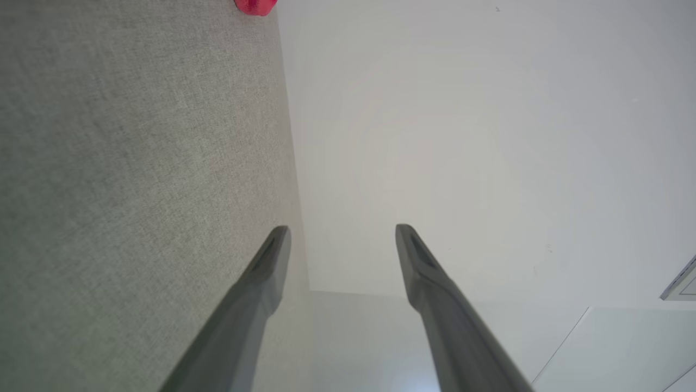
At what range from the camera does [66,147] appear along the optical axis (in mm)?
101

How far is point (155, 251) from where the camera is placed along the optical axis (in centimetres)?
14.4

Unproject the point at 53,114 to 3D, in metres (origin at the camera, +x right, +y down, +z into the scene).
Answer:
(-0.109, -0.028, 0.095)

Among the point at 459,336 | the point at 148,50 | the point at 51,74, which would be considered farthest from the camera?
the point at 148,50

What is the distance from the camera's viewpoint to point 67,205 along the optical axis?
0.337ft

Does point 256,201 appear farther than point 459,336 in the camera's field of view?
Yes

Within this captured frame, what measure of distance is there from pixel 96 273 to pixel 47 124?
65mm

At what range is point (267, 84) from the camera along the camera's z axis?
0.920 feet

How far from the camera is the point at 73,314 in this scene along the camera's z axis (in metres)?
0.107

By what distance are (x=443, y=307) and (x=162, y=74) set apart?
0.169m

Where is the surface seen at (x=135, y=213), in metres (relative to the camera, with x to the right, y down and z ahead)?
(-0.104, 0.012, 0.131)

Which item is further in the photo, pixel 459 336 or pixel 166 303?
pixel 166 303

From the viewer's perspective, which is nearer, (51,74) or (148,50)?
(51,74)

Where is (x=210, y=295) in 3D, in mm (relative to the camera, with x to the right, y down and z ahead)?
(-96, 76, 190)

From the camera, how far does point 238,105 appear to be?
8.50 inches

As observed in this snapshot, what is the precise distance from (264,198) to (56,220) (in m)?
0.171

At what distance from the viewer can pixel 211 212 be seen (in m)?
0.185

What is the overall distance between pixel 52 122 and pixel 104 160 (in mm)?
24

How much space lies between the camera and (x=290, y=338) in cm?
42.2

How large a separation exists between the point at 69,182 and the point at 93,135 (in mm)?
21

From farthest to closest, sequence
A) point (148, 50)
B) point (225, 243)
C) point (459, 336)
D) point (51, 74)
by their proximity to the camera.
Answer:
point (225, 243) > point (148, 50) > point (51, 74) > point (459, 336)

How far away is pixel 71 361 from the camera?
0.106 metres

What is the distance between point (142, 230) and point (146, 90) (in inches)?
2.80
